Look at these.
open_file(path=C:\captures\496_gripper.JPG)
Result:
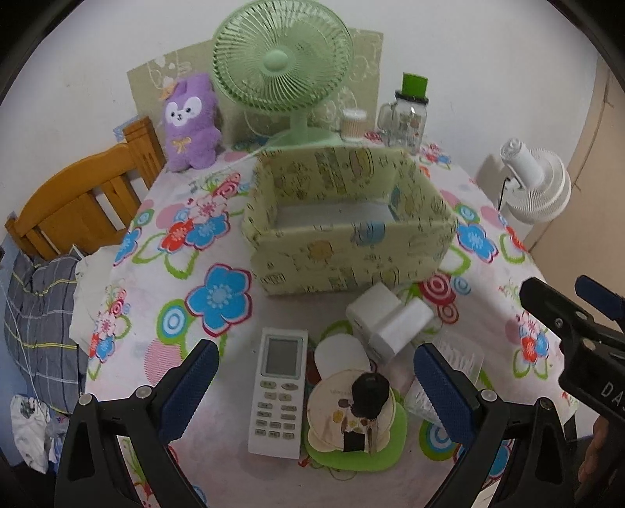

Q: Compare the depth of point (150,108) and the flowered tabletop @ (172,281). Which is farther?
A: Point (150,108).
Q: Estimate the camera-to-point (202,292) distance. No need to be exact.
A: Around 27 cm.
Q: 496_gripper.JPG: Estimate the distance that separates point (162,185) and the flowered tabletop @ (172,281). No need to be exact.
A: Around 29 cm.
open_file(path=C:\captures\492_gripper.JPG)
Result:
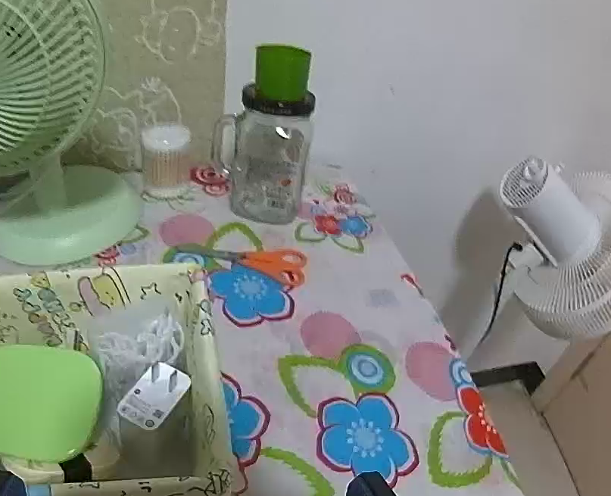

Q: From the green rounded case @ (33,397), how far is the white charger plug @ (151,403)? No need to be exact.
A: Around 7 cm.
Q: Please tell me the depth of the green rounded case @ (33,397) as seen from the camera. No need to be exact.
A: Around 23 cm.
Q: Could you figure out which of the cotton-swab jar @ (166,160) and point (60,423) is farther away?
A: The cotton-swab jar @ (166,160).
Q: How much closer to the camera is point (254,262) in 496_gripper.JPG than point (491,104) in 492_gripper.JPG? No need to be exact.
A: 48 cm.
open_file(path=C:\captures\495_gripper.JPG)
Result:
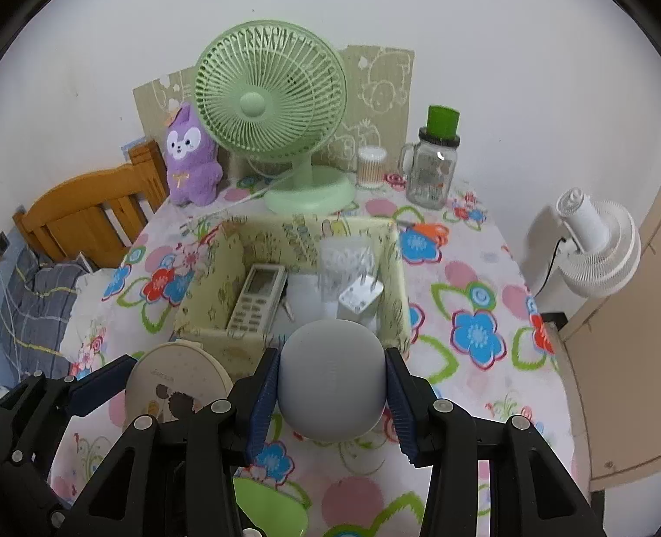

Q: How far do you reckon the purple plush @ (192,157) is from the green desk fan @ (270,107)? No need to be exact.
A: Around 26 cm.
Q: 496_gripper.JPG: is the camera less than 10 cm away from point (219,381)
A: No.
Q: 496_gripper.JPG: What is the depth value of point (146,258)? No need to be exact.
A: Around 30 cm.
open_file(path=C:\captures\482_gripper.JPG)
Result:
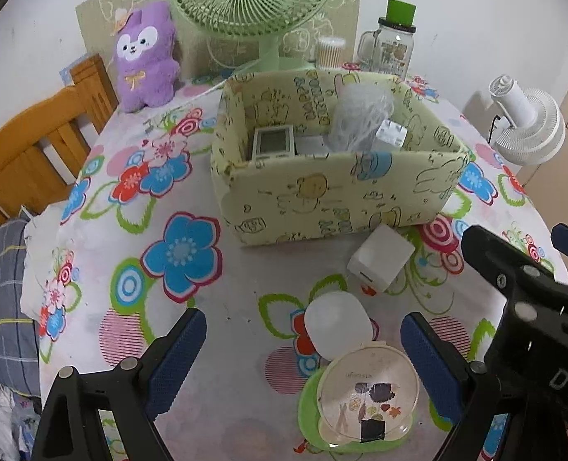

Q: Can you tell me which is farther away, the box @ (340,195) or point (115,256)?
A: Point (115,256).
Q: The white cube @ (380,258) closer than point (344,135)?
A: Yes.
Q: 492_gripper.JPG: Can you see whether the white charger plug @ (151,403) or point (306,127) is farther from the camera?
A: Point (306,127).
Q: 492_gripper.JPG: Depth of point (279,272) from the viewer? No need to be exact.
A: Around 45 cm.
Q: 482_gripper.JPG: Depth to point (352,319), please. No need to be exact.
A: Around 17 cm.
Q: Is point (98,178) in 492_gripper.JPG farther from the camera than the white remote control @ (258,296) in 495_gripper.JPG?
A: Yes.
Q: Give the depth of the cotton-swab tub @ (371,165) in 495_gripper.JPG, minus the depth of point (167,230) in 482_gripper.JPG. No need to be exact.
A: 23 cm.
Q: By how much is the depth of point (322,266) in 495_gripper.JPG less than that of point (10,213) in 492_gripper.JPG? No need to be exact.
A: 14 cm.
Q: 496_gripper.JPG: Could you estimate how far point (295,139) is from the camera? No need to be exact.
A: Around 44 cm.
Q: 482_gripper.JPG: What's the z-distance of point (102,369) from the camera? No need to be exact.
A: Around 16 cm.
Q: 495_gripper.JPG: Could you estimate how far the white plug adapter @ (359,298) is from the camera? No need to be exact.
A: Around 26 cm.
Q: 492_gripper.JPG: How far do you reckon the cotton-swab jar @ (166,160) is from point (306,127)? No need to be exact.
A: Around 16 cm.
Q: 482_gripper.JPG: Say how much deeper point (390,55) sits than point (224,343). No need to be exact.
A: Around 17 cm.
